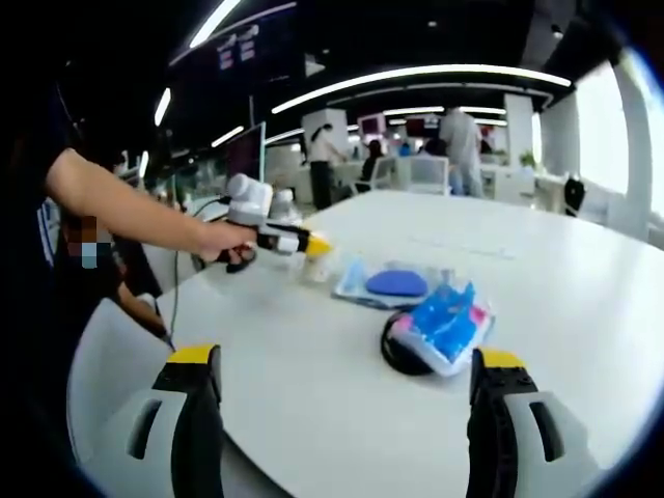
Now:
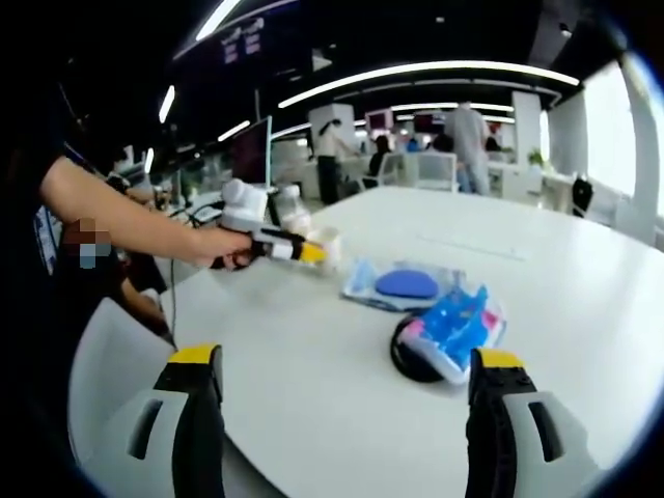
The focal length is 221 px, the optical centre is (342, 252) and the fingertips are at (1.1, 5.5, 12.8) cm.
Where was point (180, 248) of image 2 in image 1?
[186, 240]
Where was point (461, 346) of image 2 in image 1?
[449, 339]
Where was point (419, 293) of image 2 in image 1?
[409, 291]
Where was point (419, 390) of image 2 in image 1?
[412, 386]
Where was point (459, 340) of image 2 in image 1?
[446, 334]
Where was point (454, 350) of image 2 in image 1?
[442, 343]
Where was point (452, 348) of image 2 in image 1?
[440, 341]
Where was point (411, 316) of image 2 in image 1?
[400, 313]
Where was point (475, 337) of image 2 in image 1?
[463, 331]
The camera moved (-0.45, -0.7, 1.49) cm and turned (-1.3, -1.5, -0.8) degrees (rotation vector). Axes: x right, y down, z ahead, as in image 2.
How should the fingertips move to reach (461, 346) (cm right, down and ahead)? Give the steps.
Same point in image 1: (449, 339)
Lens distortion: too large to triangulate
Depth by eye ≈ 21.2 cm
Right of the camera ≈ 13.7 cm
Down from the camera ≈ 10.8 cm
Offset = (right, down, depth) − fingertips = (13.7, 10.8, 21.2) − (1.1, 5.5, 12.8) = (12.6, 5.3, 8.4) cm
Between the fingers? no
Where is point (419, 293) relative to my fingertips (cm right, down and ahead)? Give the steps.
Same point in image 1: (409, 291)
Lens distortion: small
With the camera's turn undone = (409, 291) rotated by (1.3, 1.5, 0.8) degrees = (415, 287)
Shift in y = 287 − 293 = -6 px, too small to triangulate
Depth by eye ≈ 34.5 cm
Right of the camera ≈ 12.7 cm
Down from the camera ≈ 6.7 cm
Offset = (right, down, depth) − fingertips = (12.7, 6.7, 34.5) − (1.1, 5.5, 12.8) = (11.6, 1.2, 21.7) cm
Between the fingers? no
